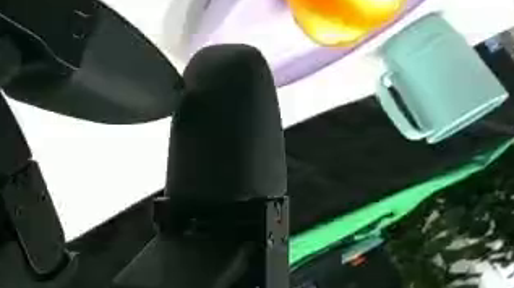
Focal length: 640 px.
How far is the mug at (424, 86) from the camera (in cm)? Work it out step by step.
True size: about 9.2 cm
Edges: (386, 114), (474, 50)
Size in pixels = sqrt((474 - 386)^2 + (114 - 50)^2) = 109 px
Distance = focal length * true size / size in pixels = 640 * 9.2 / 109 = 54.0 cm
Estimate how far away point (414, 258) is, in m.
4.160
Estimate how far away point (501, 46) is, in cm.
112.6
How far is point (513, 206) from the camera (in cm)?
410.6
